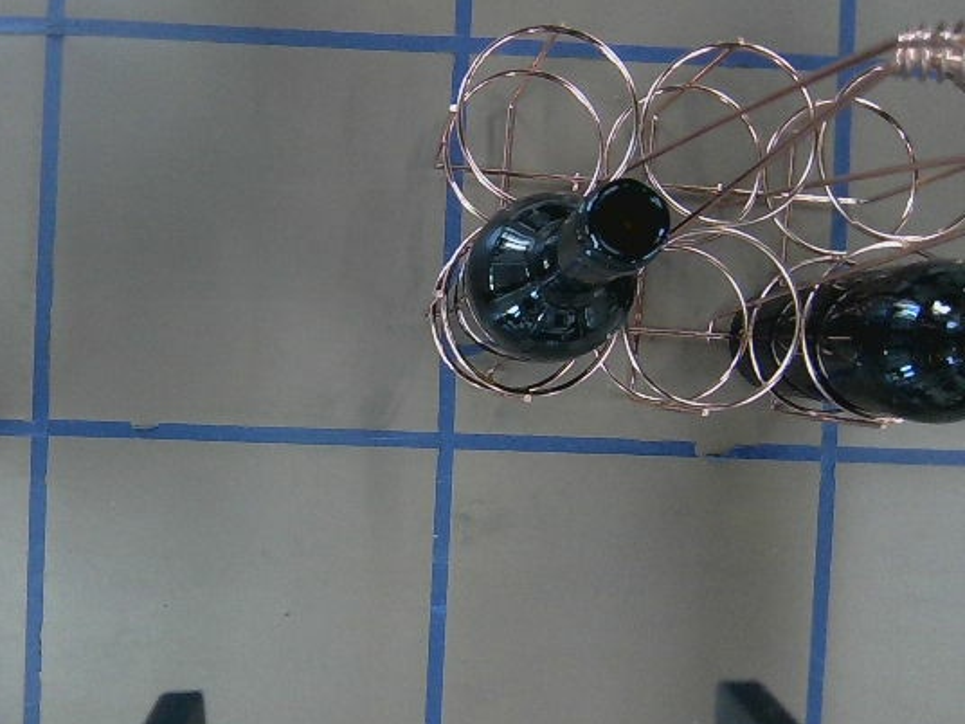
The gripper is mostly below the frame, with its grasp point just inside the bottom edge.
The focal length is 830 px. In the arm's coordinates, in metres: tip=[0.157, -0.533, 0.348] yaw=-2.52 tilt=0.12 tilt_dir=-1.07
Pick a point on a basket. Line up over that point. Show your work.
Basket: at (713, 146)
Spot straight below the gripper: (407, 508)
Offset right in the picture ≈ 0.190 m
Offset up in the picture ≈ 0.218 m
Picture right, in the arm's axes = (cos(yaw), sin(yaw)) = (cos(-2.52), sin(-2.52)) = (-0.813, -0.582)
Picture up, in the arm's axes = (-sin(yaw), cos(yaw)) = (0.582, -0.813)
Move = offset right * picture right + offset up * picture up = 0.190 * (-0.813, -0.582) + 0.218 * (0.582, -0.813) = (-0.028, -0.288) m
Goal = tip + move = (0.157, -0.533) + (-0.028, -0.288) = (0.129, -0.821) m
Distance to move = sqrt((-0.028)^2 + (-0.288)^2) = 0.289 m
Lined up already (within 0.02 m)? 0.289 >= 0.02, so no
